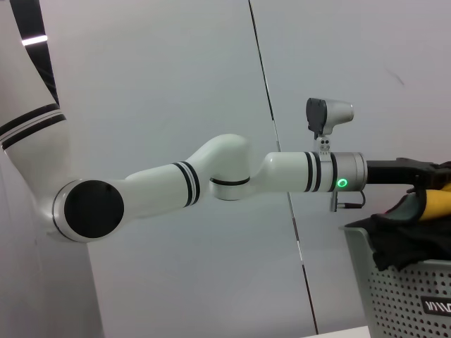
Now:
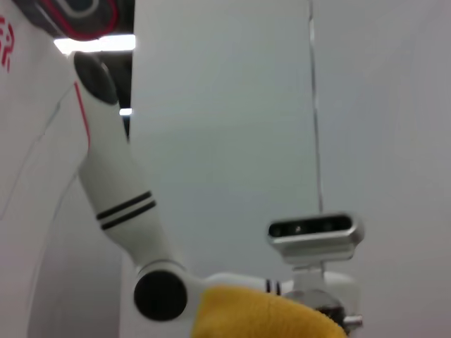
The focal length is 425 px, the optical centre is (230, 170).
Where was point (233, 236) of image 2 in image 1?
[180, 135]
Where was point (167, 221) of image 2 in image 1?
[108, 133]
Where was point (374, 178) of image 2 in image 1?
[312, 48]
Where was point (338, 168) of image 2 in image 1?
[275, 45]
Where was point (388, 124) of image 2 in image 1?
out of view
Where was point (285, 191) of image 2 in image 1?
[225, 80]
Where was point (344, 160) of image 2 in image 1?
[280, 35]
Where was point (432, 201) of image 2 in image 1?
[370, 61]
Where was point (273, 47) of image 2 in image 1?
out of view
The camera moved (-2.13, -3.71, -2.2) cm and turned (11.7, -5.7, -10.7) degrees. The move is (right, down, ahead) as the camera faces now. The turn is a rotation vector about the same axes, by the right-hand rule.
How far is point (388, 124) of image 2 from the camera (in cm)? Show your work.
Match in image 1: out of view, so can't triangulate
Depth by eye ≈ 80.8 cm
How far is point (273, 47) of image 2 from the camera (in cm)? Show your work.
Match in image 1: out of view, so can't triangulate
Depth by eye ≈ 87.7 cm
